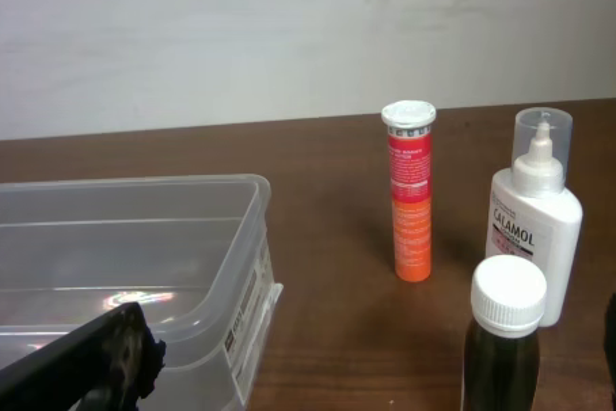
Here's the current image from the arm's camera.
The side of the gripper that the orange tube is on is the right.
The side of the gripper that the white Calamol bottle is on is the right.
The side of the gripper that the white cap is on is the right.
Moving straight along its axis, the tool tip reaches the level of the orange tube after 7.5 inches.
